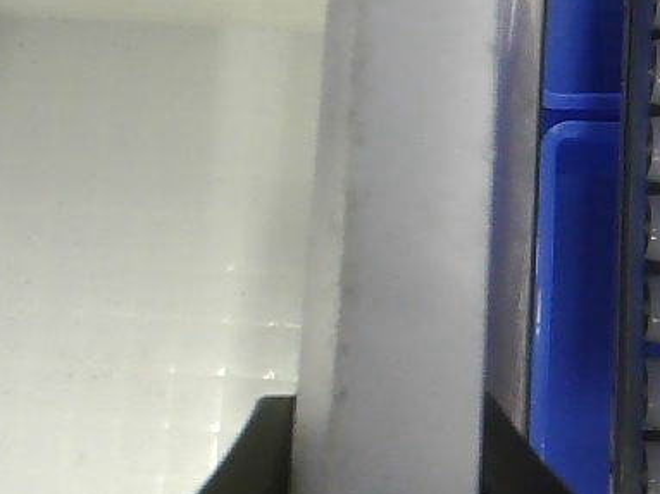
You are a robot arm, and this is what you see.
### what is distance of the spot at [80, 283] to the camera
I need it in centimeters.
30.4 cm

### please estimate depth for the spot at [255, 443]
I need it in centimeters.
10.7 cm

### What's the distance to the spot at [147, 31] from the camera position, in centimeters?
31.0 cm

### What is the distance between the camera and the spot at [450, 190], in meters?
0.086 m

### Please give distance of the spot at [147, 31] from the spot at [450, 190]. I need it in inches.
9.7 in

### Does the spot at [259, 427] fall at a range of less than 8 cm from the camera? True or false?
false

